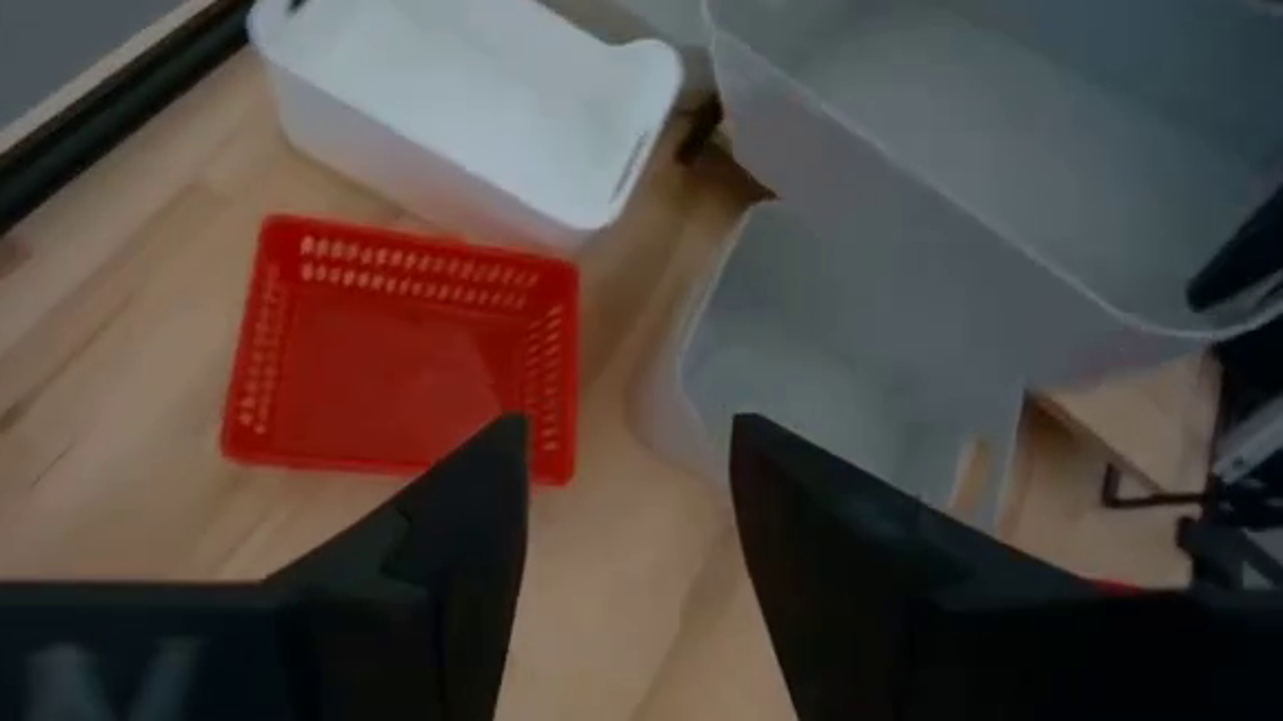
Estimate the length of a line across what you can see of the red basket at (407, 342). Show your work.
Physical size ≈ 15.1 cm
Opposite edges: (240, 337), (576, 367)
Size in the image = √((576 − 240)² + (367 − 337)²) = 337 px
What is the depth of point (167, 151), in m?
0.37
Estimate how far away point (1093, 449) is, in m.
0.53
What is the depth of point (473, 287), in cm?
38.0
